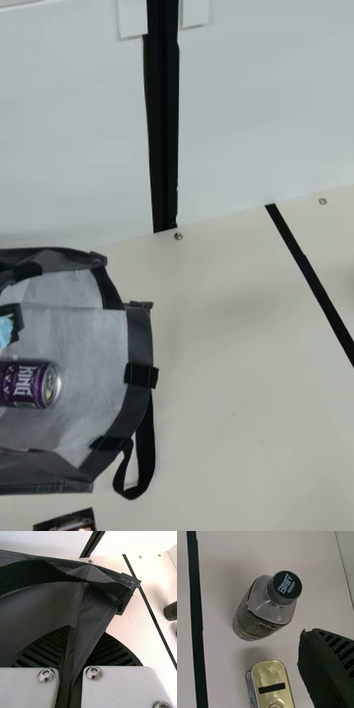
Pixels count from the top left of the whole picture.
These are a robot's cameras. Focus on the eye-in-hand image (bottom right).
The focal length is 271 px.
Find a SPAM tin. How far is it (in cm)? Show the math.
Location: (274, 696)
Edges: (249, 700), (291, 691)
Apparent span = sqrt((291 - 249)^2 + (700 - 691)^2) = 43 px
True span ≈ 6.5 cm
Depth = focal length * true span / apparent span = 271 * 6.5 / 43 = 41.0 cm
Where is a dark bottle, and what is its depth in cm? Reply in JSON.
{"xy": [260, 617], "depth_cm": 35.6}
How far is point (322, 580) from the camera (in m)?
0.54
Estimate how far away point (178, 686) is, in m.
0.42
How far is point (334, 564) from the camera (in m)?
0.56
